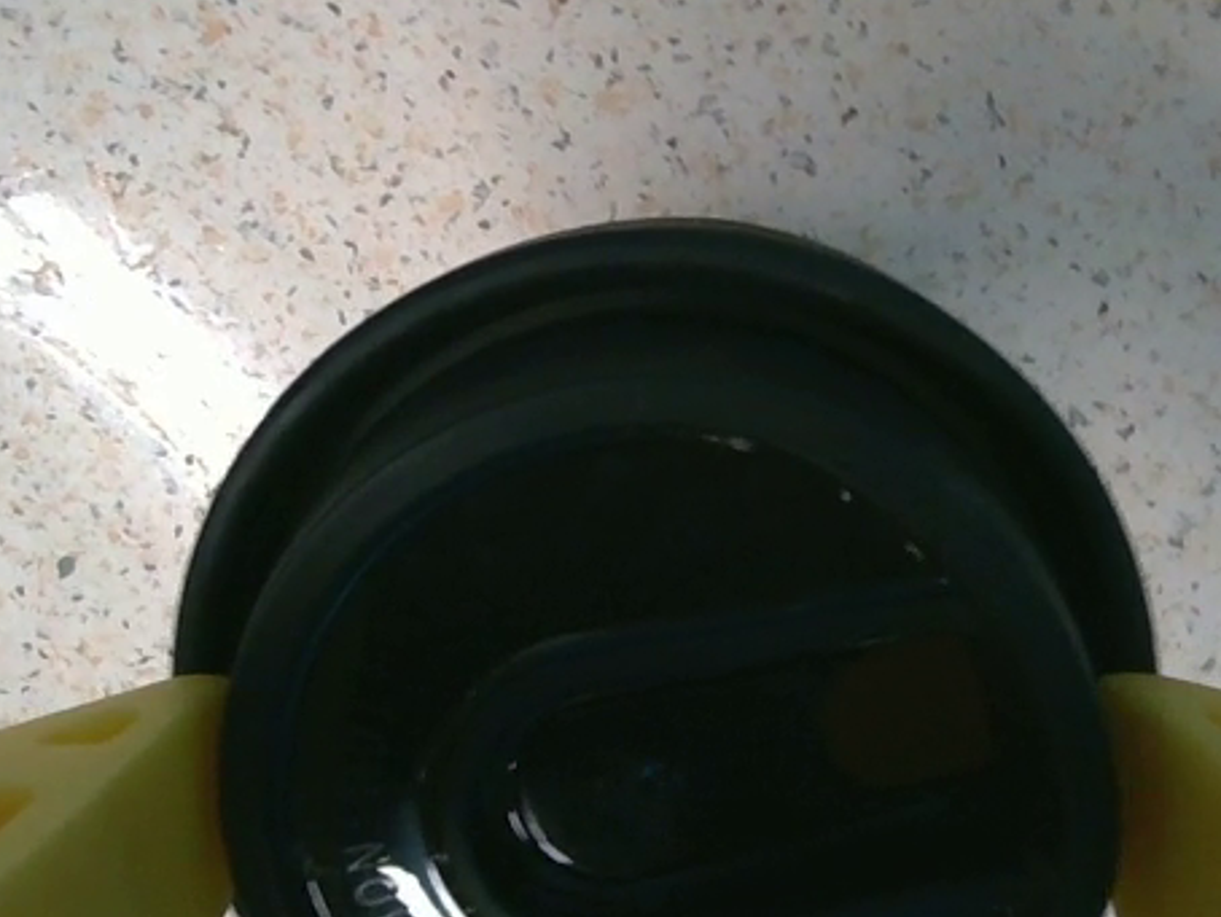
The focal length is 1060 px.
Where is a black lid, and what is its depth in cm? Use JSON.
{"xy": [689, 609], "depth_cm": 8.6}
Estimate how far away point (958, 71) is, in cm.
19.1
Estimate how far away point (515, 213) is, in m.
0.197
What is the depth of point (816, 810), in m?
0.090
